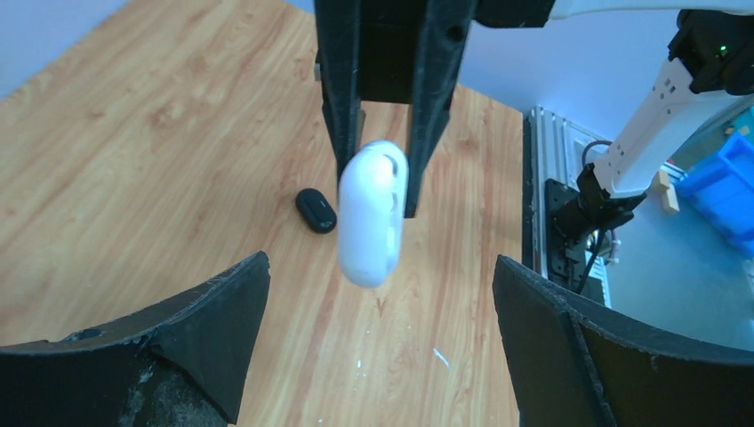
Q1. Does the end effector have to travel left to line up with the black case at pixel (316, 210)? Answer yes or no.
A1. yes

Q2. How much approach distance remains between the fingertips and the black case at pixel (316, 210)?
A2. 234 mm forward.

